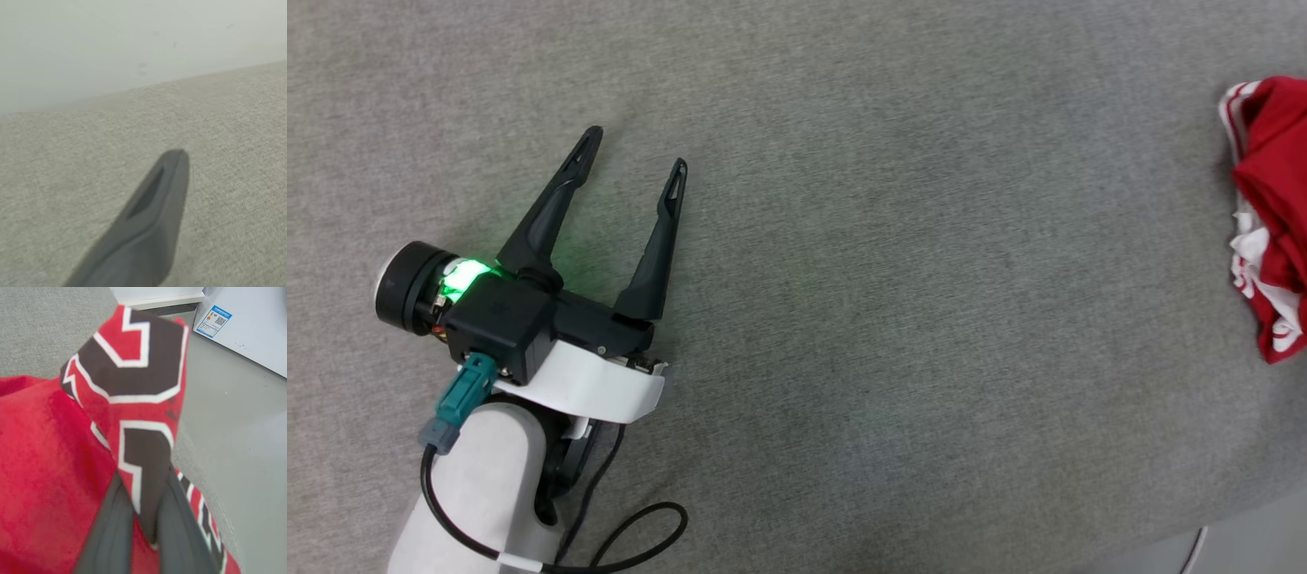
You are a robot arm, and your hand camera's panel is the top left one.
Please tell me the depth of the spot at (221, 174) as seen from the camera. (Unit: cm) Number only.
19.7
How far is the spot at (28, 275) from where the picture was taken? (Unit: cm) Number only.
16.3
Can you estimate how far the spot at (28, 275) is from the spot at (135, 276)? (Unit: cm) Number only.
9.8
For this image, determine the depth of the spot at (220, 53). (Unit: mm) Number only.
494
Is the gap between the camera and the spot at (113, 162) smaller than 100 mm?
No.
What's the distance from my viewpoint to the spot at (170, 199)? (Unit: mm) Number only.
86
